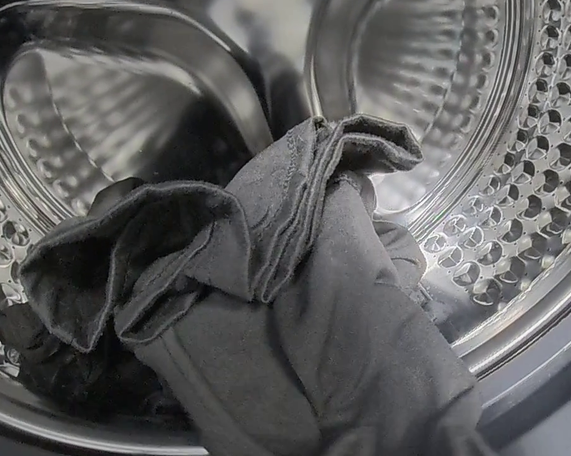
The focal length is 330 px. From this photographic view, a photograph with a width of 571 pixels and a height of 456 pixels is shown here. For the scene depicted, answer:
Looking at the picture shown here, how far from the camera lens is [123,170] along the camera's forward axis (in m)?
0.280

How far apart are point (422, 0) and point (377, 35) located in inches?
2.07

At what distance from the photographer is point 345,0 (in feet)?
0.688

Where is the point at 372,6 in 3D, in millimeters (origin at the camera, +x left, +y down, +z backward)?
(-53, -169, -216)

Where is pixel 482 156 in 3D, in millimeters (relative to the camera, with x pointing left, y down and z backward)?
(-180, -74, -266)

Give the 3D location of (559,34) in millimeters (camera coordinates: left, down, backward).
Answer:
(-203, -170, -178)

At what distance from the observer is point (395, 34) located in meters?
0.234

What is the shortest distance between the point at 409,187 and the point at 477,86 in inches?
4.73

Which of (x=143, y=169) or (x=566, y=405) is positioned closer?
(x=566, y=405)

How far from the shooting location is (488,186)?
0.838ft

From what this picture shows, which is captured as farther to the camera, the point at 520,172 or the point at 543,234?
the point at 520,172

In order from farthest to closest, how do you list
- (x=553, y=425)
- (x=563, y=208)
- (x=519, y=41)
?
(x=519, y=41), (x=563, y=208), (x=553, y=425)

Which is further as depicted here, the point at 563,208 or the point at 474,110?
the point at 474,110

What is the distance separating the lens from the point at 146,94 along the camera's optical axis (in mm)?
249

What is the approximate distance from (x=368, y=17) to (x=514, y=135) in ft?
0.533

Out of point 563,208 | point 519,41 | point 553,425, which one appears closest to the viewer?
point 553,425

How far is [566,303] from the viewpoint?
0.090 meters

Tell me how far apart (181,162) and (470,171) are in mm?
258

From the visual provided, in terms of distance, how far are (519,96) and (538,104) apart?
0.081 feet

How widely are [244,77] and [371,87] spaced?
9.8cm

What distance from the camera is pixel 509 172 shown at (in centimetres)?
23.6

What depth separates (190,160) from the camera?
27.3 centimetres

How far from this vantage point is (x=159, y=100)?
0.824 feet
